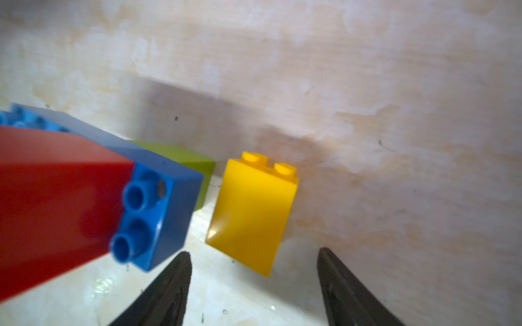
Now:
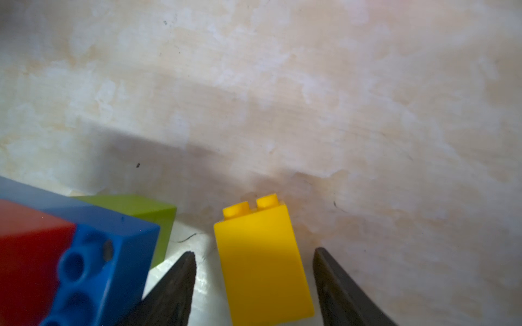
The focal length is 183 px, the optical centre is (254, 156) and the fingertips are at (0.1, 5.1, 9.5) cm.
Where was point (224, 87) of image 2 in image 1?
[253, 27]
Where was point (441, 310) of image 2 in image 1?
[504, 252]
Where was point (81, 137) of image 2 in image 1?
[125, 97]
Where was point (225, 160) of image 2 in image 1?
[258, 106]
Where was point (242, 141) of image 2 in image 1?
[275, 85]
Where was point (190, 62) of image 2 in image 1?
[216, 6]
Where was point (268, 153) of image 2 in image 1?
[303, 95]
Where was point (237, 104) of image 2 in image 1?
[269, 44]
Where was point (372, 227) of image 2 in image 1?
[425, 165]
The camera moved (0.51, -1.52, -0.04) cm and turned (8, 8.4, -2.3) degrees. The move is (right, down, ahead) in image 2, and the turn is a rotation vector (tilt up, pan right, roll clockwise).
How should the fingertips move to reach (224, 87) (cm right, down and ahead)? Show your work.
Same point in image 1: (253, 27)
Lens distortion: small, but non-square pixels can throw off triangulation
Estimated depth ≈ 12.2 cm
Right of the camera ≈ -2.0 cm
Down from the camera ≈ -4.3 cm
From the fingertips = (right, down, depth) - fingertips = (-2.0, -4.3, 12.2) - (0.1, 5.1, 9.5) = (-2.1, -9.4, 2.7) cm
Between the fingers? no
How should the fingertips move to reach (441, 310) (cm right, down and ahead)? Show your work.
Same point in image 1: (504, 252)
Lens distortion: small, but non-square pixels can throw off triangulation
Estimated depth ≈ 8.9 cm
Right of the camera ≈ 9.1 cm
Down from the camera ≈ 7.0 cm
From the fingertips = (right, down, depth) - fingertips = (9.1, 7.0, 8.9) - (0.1, 5.1, 9.5) = (9.0, 1.9, -0.6) cm
Between the fingers? no
